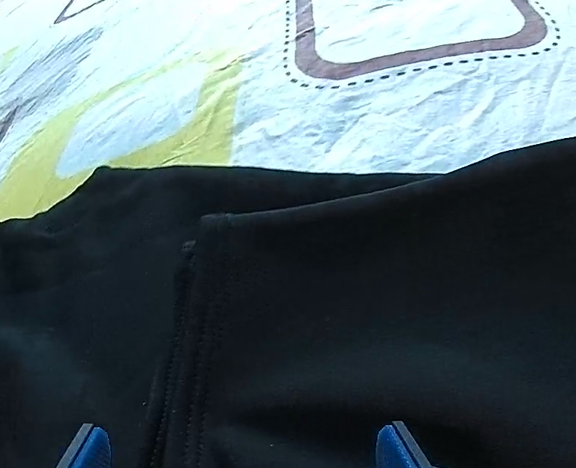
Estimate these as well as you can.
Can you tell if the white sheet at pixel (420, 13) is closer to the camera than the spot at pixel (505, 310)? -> no
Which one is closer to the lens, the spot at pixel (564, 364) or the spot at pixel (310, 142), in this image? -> In the depth comparison of the spot at pixel (564, 364) and the spot at pixel (310, 142), the closer one is the spot at pixel (564, 364).
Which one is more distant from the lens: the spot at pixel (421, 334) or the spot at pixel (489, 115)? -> Seen from the camera, of the spot at pixel (421, 334) and the spot at pixel (489, 115) the further one is the spot at pixel (489, 115).
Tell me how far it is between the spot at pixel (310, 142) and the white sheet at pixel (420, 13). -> A straight line from the spot at pixel (310, 142) to the white sheet at pixel (420, 13) would be 179 mm long.
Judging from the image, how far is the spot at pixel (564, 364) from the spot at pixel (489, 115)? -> The estimated distance from the spot at pixel (489, 115) to the spot at pixel (564, 364) is 163 mm.
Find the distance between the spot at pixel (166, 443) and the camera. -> The camera is separated from the spot at pixel (166, 443) by 174 mm.
